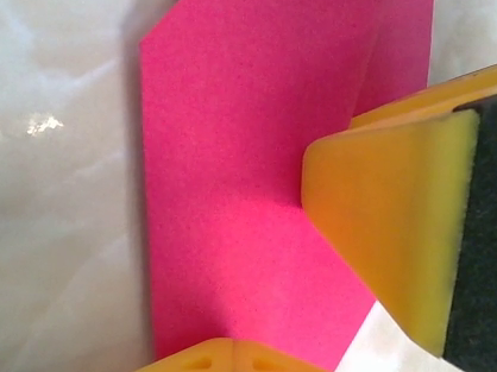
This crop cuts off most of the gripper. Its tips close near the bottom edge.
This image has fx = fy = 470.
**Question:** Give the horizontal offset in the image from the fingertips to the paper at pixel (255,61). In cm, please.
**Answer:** Right 0.4 centimetres.

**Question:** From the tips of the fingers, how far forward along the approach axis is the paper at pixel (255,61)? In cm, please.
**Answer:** 3.0 centimetres.

